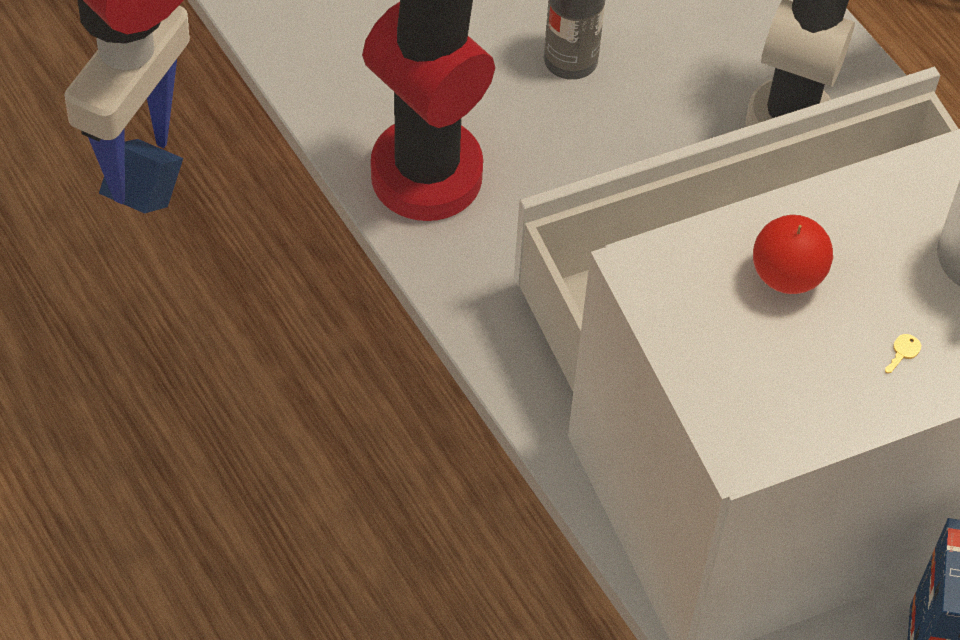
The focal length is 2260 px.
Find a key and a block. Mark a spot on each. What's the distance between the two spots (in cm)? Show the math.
Key: pixel (904, 350), depth: about 189.5 cm
Block: pixel (147, 176), depth: about 196.8 cm
Gap across the image: about 66.3 cm
Depth gap = 196.8 - 189.5 = 7.3 cm
Total distance = sqrt(gap across the image^2 + depth gap^2) = sqrt(66.3^2 + 7.3^2) = 66.7 cm
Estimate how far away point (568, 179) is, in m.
2.38
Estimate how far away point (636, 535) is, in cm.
208.9
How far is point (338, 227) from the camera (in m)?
3.25
